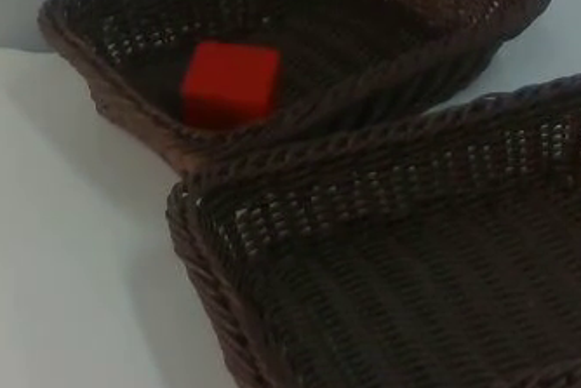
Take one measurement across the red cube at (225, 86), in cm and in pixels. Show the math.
True size ≈ 5.1 cm
Endpoints: (183, 82), (273, 92)
Size in the image = √((273 - 183)² + (92 - 82)²) = 91 px
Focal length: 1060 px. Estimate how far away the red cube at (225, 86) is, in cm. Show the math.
Distance from the camera = focal length × true size / size in the image = 1060 × 5.1 / 91 = 59.4 cm
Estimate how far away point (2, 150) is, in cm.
66.5
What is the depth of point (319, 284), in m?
0.556
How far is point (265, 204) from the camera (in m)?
0.561
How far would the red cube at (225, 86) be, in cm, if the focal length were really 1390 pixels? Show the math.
Distance from the camera = focal length × true size / size in the image = 1390 × 5.1 / 91 = 77.9 cm
